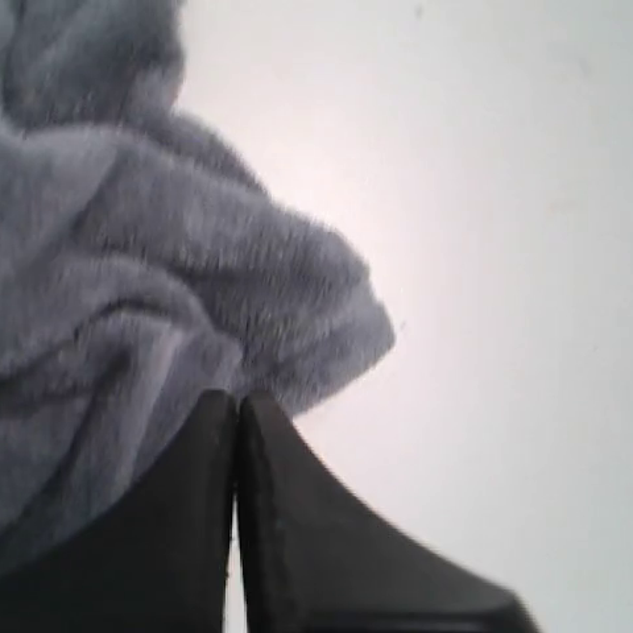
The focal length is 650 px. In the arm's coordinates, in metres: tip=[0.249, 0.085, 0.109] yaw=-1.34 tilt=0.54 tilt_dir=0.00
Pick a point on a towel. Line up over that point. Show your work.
Towel: at (46, 257)
Spot straight below the gripper: (182, 438)
Error right in the picture ≈ -0.043 m
Error up in the picture ≈ 0.051 m
Picture right, in the arm's axes = (cos(yaw), sin(yaw)) = (cos(-1.34), sin(-1.34)) = (0.229, -0.973)
Picture up, in the arm's axes = (-sin(yaw), cos(yaw)) = (0.973, 0.229)
Move = error right · picture right + error up · picture up = -0.043 · (0.229, -0.973) + 0.051 · (0.973, 0.229) = (0.040, 0.054) m
New position = tip + move = (0.249, 0.085) + (0.040, 0.054) = (0.289, 0.139) m
Length of the move = √(0.040² + 0.054²) = 0.067 m
Lined up already (within 0.02 m)? 0.067 ≥ 0.02, so no
